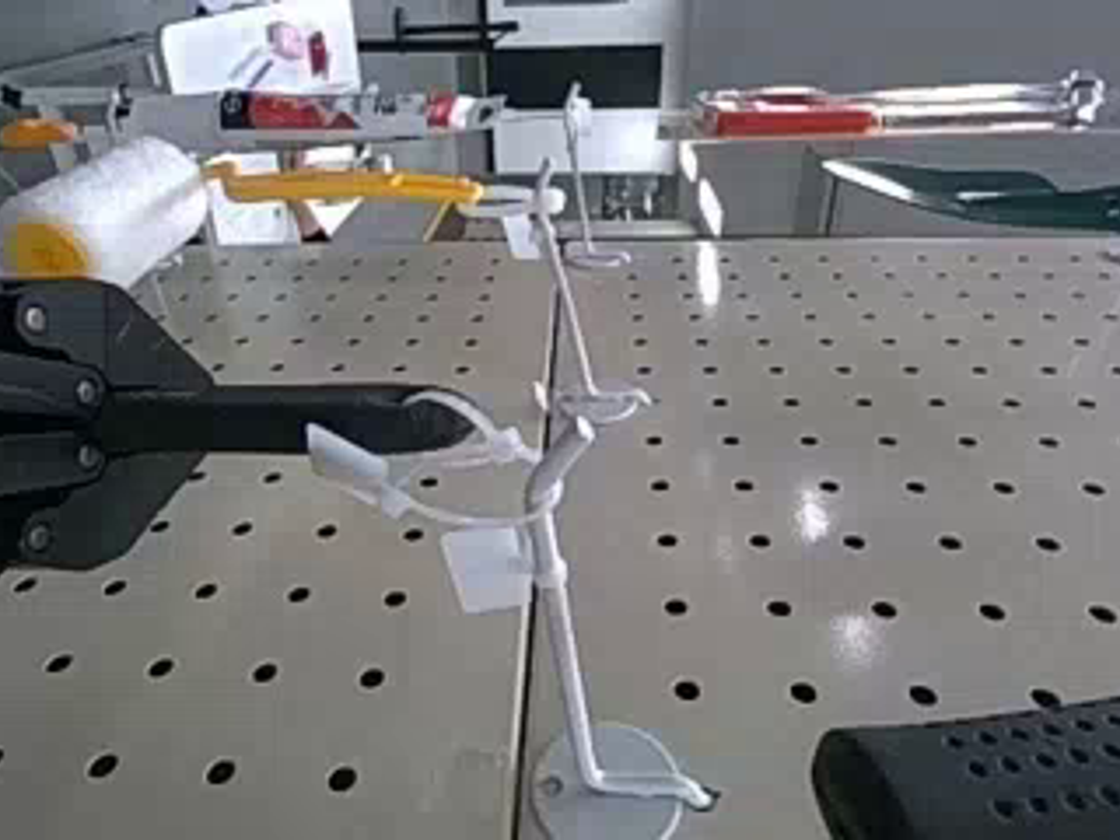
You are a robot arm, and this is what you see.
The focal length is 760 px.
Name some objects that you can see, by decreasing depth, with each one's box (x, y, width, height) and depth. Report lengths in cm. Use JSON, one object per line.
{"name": "white wire hook stand", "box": [532, 158, 122, 269], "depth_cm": 31.3}
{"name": "white wire hook stand", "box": [308, 392, 410, 448], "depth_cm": 16.7}

